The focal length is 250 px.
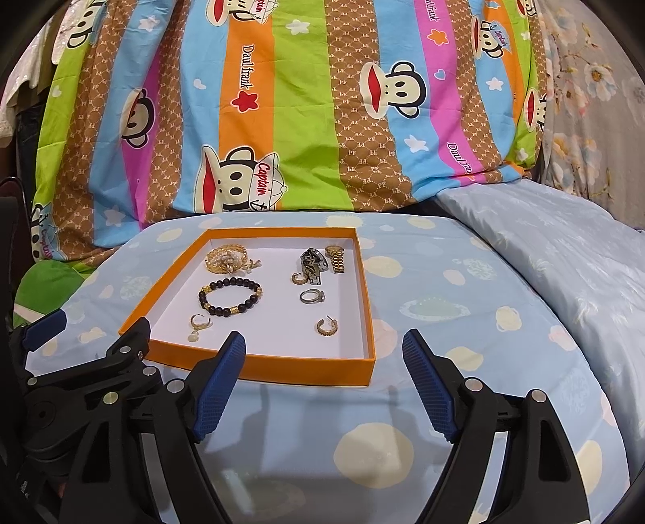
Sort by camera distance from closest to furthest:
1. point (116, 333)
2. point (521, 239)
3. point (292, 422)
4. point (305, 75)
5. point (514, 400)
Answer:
1. point (514, 400)
2. point (292, 422)
3. point (116, 333)
4. point (521, 239)
5. point (305, 75)

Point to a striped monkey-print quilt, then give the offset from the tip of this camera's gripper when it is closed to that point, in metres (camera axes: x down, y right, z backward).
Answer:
(302,101), offset (-0.457, -0.053, -0.387)

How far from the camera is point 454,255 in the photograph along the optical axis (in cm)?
32.1

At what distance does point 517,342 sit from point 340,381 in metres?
0.178

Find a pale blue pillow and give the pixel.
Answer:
(564, 262)

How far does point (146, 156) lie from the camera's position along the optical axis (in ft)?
1.688

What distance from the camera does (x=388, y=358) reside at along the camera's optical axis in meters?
0.185

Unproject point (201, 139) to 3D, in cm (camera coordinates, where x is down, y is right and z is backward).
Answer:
(-30.5, -28.3, -47.0)

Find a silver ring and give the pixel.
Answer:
[313,296]

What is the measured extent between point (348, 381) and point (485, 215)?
380mm

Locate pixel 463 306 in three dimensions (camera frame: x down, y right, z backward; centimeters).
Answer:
(3.7, 14.7, -23.2)

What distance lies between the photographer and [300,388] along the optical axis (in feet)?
0.542

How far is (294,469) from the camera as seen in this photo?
11.4 centimetres

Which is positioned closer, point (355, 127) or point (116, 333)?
point (116, 333)

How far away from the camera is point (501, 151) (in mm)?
573

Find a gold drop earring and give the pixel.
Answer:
(199, 327)

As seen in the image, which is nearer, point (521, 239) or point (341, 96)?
point (521, 239)

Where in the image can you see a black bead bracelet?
(230, 297)

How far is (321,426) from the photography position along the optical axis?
0.460ft

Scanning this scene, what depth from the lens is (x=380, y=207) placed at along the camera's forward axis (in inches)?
20.83

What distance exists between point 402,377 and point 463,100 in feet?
2.673

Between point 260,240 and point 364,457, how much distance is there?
11.38 inches

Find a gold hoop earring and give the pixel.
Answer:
(325, 325)
